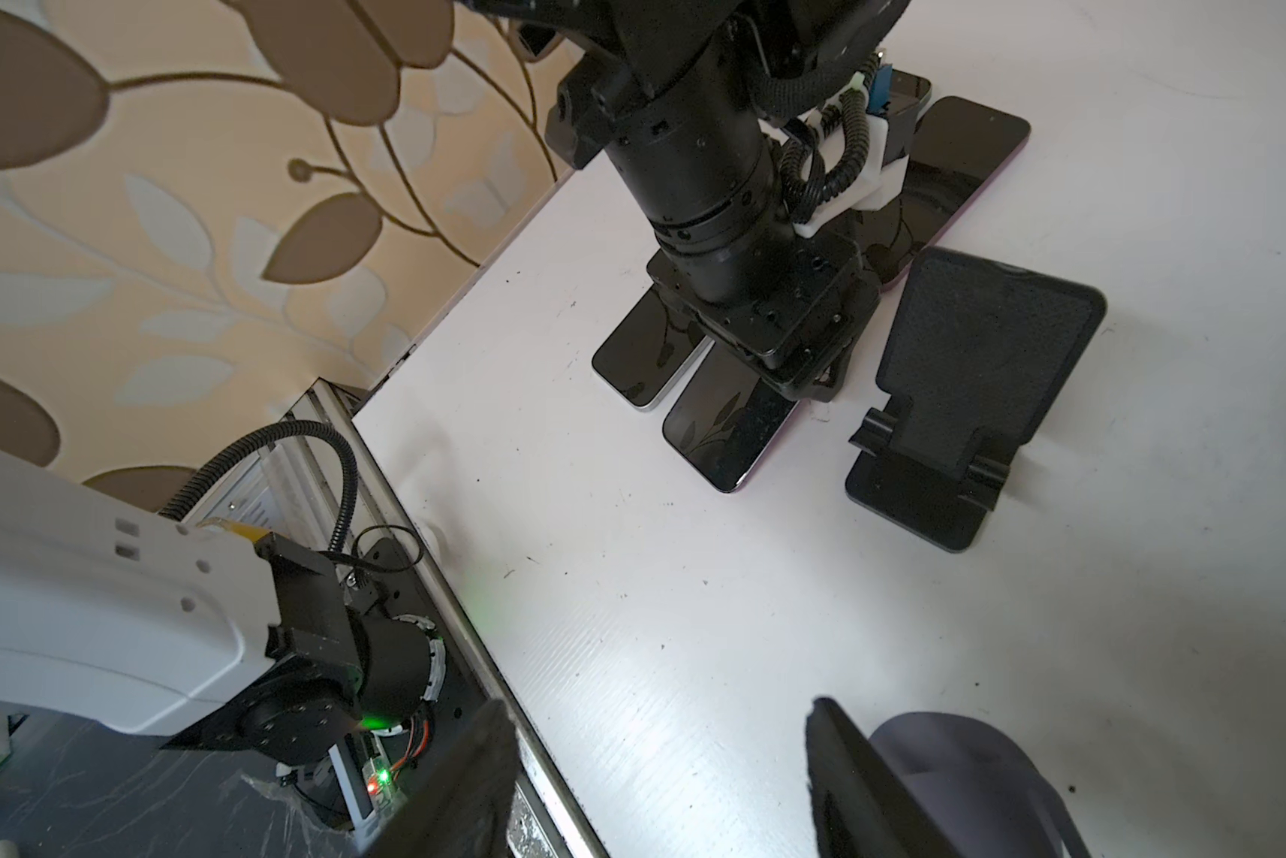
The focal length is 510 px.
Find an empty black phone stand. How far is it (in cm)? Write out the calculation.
Pixel: (967, 390)
Endpoints: (885, 517), (1020, 268)
Size in pixels = sqrt((1020 - 885)^2 + (517 - 268)^2) = 283 px
Physical size ≈ 13.7 cm
Distance from the camera = focal length * physical size / size in pixels = 510 * 13.7 / 283 = 24.7 cm
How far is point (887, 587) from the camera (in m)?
0.278
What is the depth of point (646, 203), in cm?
21.1
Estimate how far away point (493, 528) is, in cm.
38.1
